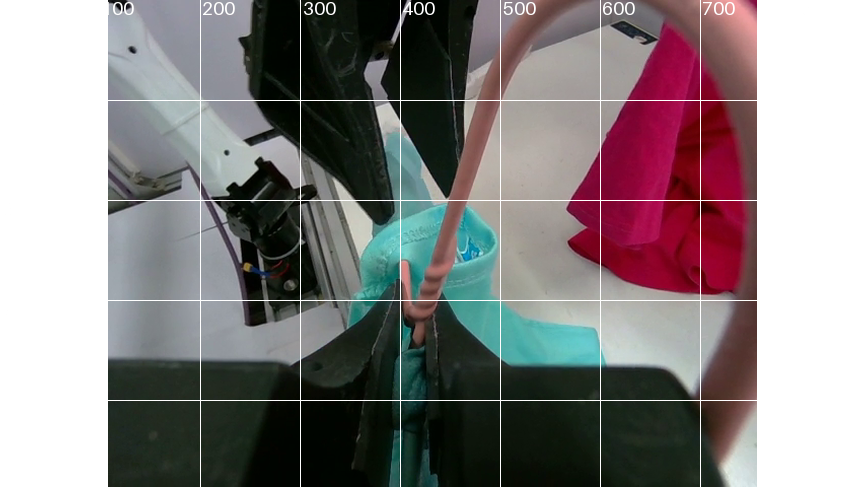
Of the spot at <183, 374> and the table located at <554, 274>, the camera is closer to the spot at <183, 374>.
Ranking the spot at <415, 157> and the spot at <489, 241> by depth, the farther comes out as the spot at <415, 157>.
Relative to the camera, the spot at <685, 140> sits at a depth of 51.5cm.
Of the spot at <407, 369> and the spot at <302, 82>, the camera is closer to the spot at <407, 369>.
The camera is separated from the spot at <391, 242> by 16.7cm.
